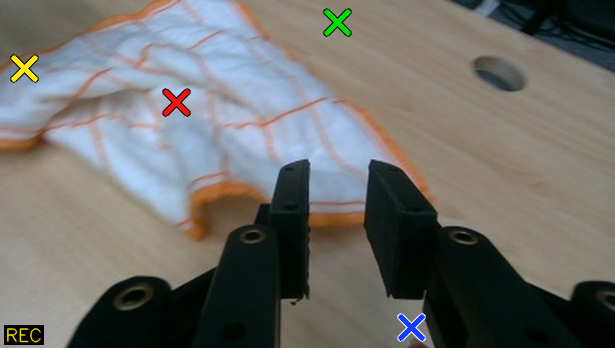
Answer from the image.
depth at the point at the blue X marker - 0.160 m
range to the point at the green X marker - 0.305 m
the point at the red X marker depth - 0.206 m
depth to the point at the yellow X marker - 0.210 m
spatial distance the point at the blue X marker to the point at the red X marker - 0.193 m
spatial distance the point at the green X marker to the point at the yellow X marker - 0.251 m
